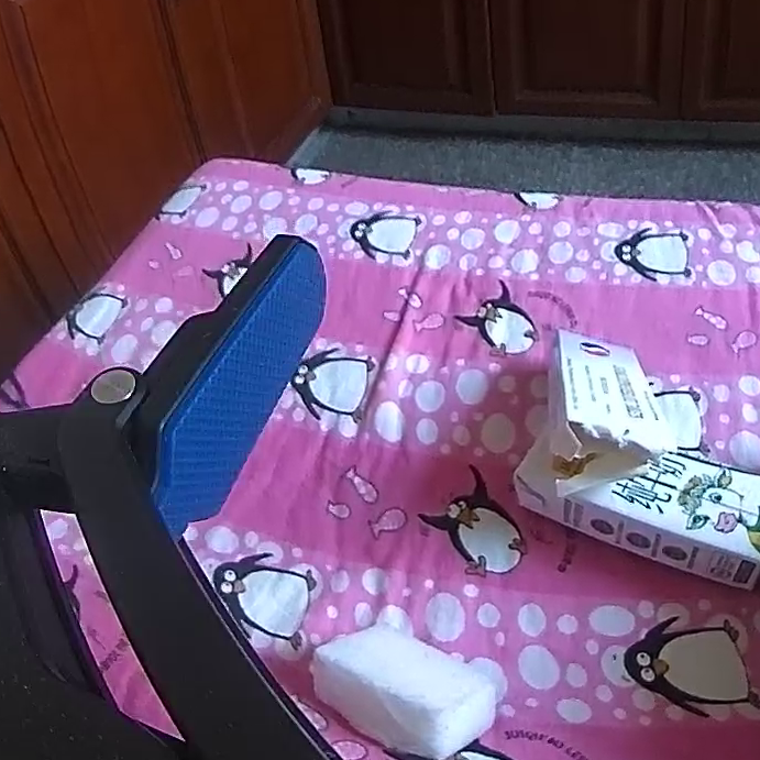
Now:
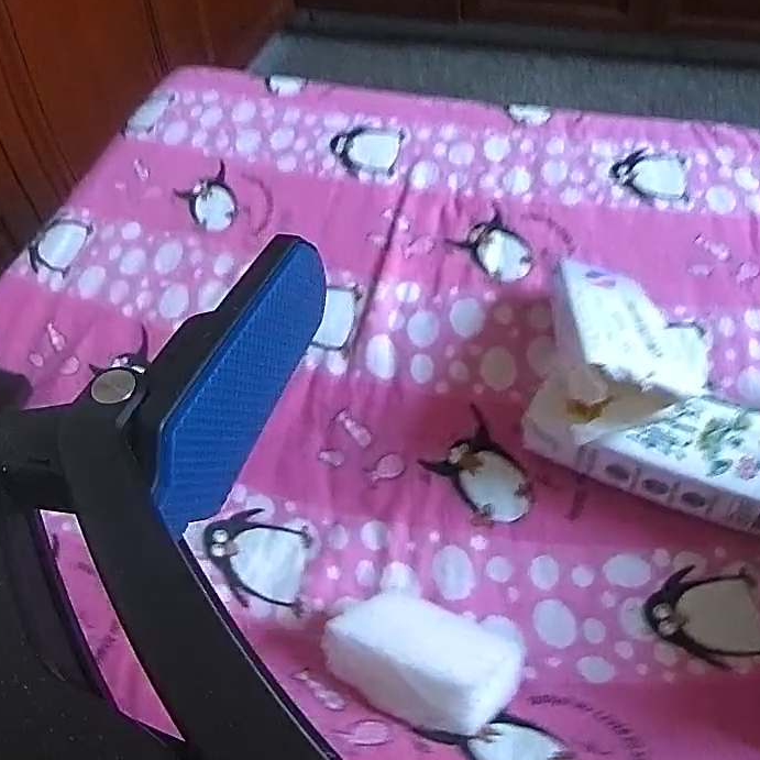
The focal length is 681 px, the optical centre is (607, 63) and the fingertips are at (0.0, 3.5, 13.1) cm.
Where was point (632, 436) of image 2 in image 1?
[615, 490]
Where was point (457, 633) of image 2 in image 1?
[438, 666]
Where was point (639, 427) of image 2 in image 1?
[620, 482]
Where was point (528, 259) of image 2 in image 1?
[532, 333]
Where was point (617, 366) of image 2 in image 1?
[595, 424]
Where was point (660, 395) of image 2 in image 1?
[637, 451]
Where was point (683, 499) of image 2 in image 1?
[665, 553]
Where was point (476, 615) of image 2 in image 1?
[464, 656]
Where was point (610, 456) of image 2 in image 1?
[594, 511]
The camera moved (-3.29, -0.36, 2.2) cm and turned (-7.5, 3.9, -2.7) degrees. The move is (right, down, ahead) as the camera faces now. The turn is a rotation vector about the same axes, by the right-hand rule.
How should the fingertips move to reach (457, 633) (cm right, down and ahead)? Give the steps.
Same point in image 1: (438, 666)
Lens distortion: too large to triangulate
Depth by eye: about 16.7 cm
Right of the camera: about -5.2 cm
Down from the camera: about 19.5 cm
From the fingertips = (right, down, depth) - fingertips = (-5.2, 19.5, 16.7) - (0.0, 3.5, 13.1) = (-5.2, 16.0, 3.6) cm
Would the fingertips close on that exact spot? no
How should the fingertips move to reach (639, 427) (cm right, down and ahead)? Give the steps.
Same point in image 1: (620, 482)
Lens distortion: large, but it has little effect on this depth
Without the rotation = (620, 482) rotated by (7.5, -3.9, 2.7) degrees = (558, 367)
Disparity in x = 558 - 639 = -81 px
Pixels from centre = 558 - 607 = -49 px
Depth = (focal length * move right - pixels from centre * move ahead) / disparity = (681 * (-3.29) - (-49) * 2.2) / (-81) = (-2240.49 - (-107.8)) / (-81) = -2132.69 / (-81) = 26.3 cm
Right of the camera: about 1.4 cm
Down from the camera: about 15.7 cm
From the fingertips = (right, down, depth) - fingertips = (1.4, 15.7, 26.3) - (0.0, 3.5, 13.1) = (1.4, 12.2, 13.2) cm
Would the fingertips close on that exact spot? no
